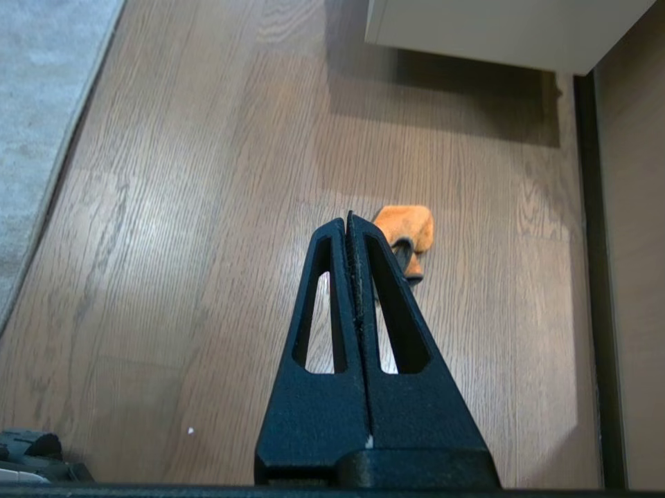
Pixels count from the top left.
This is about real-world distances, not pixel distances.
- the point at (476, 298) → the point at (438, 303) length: 6.4 centimetres
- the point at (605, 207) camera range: 75.5 centimetres
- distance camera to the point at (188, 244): 70.9 centimetres
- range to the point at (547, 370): 69.6 centimetres
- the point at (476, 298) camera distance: 73.6 centimetres
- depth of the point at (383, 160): 79.9 centimetres
